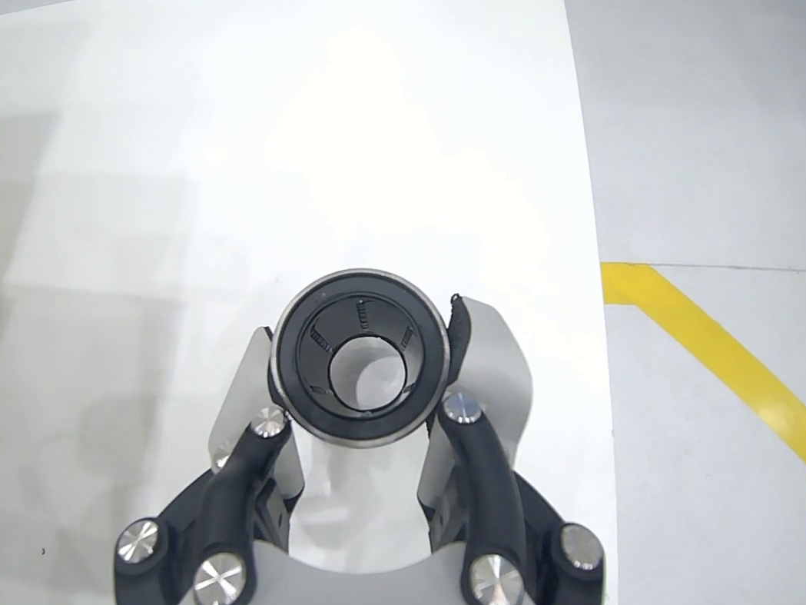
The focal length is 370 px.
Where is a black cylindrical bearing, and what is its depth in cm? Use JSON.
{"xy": [354, 323], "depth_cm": 11.9}
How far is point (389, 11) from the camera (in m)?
0.228
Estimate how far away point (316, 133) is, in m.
0.211
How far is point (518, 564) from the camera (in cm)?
6.1
